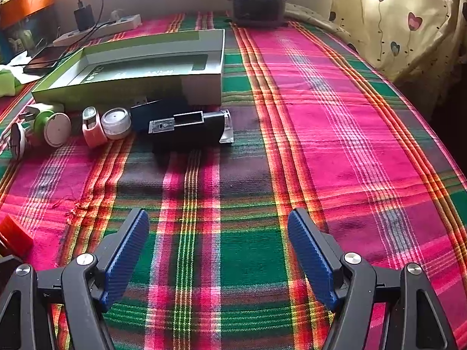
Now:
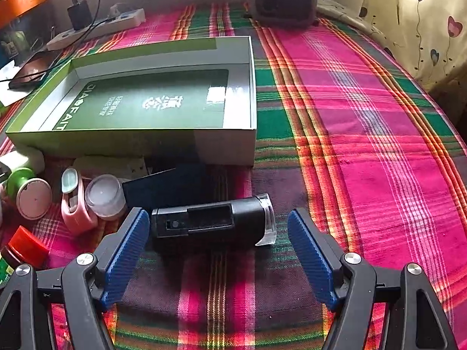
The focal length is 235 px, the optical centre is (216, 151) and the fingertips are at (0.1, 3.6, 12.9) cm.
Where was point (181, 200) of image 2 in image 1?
[170, 117]
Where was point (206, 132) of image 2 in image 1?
[188, 78]
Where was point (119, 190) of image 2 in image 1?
[126, 114]
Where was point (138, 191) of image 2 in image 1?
[140, 114]
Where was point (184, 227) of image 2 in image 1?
[171, 125]
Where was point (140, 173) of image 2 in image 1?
[143, 102]
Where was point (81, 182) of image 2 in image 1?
[97, 114]
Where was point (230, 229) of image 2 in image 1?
[201, 124]
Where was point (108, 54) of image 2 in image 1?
[113, 43]
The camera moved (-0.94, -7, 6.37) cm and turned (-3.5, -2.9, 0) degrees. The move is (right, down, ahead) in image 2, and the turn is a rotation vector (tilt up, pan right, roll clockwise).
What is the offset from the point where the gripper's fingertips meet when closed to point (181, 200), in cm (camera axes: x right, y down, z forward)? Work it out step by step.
In image 1: (170, 117)
Lens distortion: small
Without the rotation = (170, 117) rotated by (3.5, 2.9, 0) degrees = (182, 103)
Shift in y = 103 - 200 = -97 px
Pixels from centre = 103 - 151 = -48 px
Depth = (focal length × move down - pixels from centre × move ahead) / shift = (235 × (-7) - (-48) × 6.37) / (-97) = (-1645 - (-305.76)) / (-97) = -1339.24 / (-97) = 13.8 cm
Right of the camera = (x - centre x) × depth / focal length = (181 - 216) × 13.8 / 235 = -2.1 cm
Down from the camera = (y - centre y) × depth / focal length = (200 - 151) × 13.8 / 235 = 2.9 cm
Offset = (right, down, depth) - fingertips = (-2.1, 2.9, 13.8) - (0.1, 3.6, 12.9) = (-2.2, -0.7, 0.9) cm
Would the fingertips close on that exact spot? maybe
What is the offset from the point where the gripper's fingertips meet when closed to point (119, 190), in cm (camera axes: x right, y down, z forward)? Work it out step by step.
In image 1: (126, 114)
Lens distortion: small
Without the rotation = (126, 114) rotated by (3.5, 2.9, 0) degrees = (138, 100)
Shift in y = 100 - 190 = -90 px
Pixels from centre = 100 - 151 = -51 px
Depth = (focal length × move down - pixels from centre × move ahead) / shift = (235 × (-7) - (-51) × 6.37) / (-90) = (-1645 - (-324.87)) / (-90) = -1320.13 / (-90) = 14.7 cm
Right of the camera ≈ -6.5 cm
Down from the camera ≈ 2.6 cm
Offset = (right, down, depth) - fingertips = (-6.5, 2.6, 14.7) - (0.1, 3.6, 12.9) = (-6.6, -1.0, 1.8) cm
Would the fingertips close on that exact spot? no
